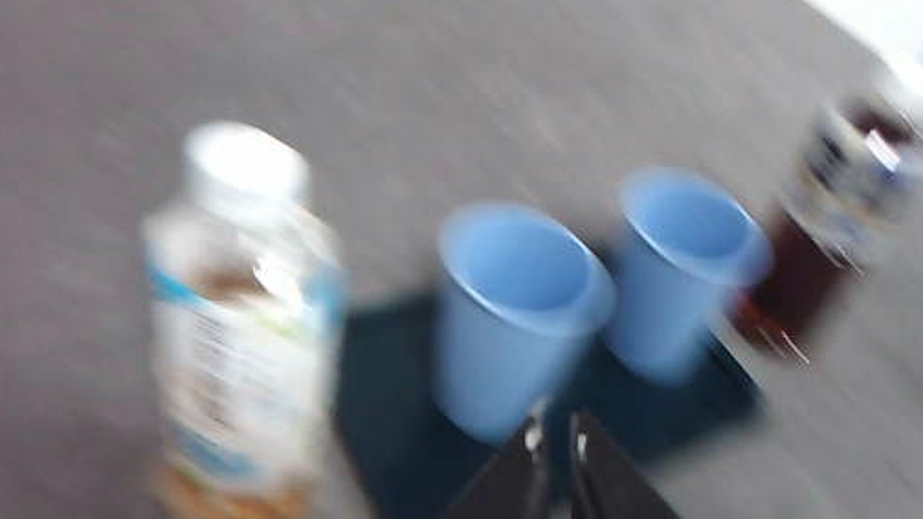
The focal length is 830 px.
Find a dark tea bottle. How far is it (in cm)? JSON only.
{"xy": [863, 162], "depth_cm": 49.1}
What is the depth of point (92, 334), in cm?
46.2
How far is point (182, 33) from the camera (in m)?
0.685
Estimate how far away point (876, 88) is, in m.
0.511
